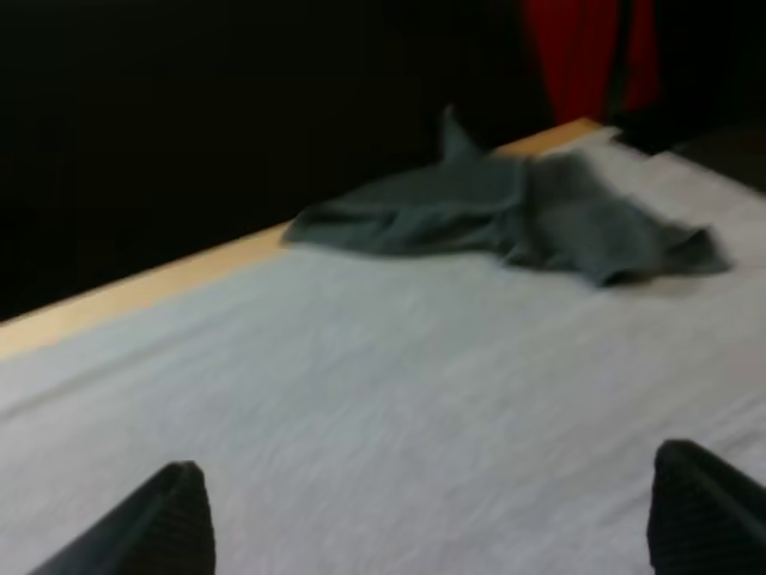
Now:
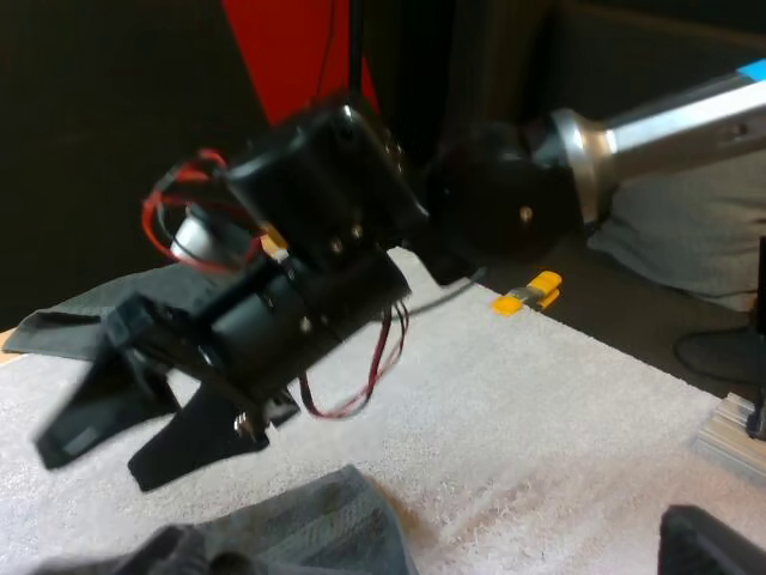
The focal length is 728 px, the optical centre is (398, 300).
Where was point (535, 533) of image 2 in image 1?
out of view
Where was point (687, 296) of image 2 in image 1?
out of view
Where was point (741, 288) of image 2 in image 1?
out of view
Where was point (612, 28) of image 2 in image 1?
out of view
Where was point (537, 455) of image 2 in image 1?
out of view
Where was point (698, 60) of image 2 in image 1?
out of view
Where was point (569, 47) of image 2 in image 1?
out of view
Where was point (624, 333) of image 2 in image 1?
out of view
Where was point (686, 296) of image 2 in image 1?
out of view
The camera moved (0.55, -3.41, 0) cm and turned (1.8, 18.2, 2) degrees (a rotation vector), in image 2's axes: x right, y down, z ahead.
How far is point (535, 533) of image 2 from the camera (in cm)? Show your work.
Match in image 1: out of view, so can't triangulate
Depth ≈ 48.3 cm
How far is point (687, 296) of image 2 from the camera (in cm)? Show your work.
Match in image 1: out of view, so can't triangulate
Depth ≈ 106.3 cm
